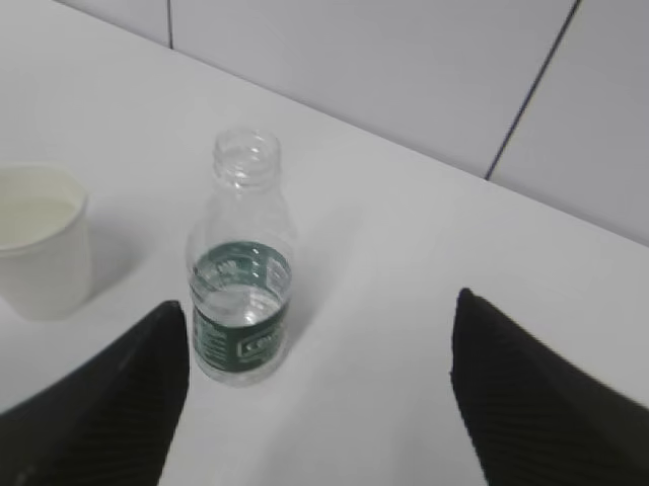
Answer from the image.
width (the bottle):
5.5 cm.
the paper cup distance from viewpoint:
28.2 cm.
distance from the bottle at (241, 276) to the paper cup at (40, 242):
12.1 cm.
